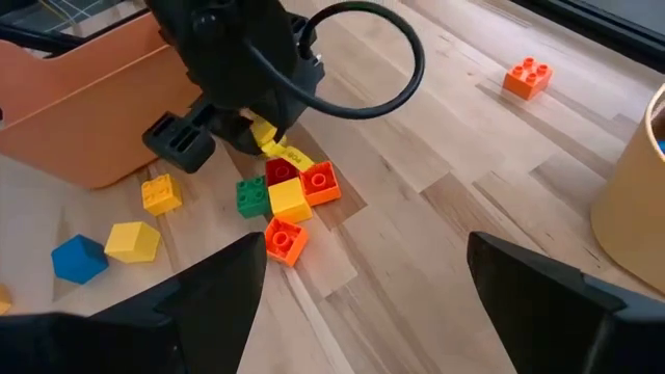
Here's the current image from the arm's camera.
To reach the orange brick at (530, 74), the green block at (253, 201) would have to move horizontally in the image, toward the right.
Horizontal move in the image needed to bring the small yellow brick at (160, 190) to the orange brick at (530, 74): right.
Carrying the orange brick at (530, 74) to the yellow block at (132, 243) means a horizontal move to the left in the frame.
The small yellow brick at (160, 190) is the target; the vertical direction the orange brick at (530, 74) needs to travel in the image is down.
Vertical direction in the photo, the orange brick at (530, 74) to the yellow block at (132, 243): down.
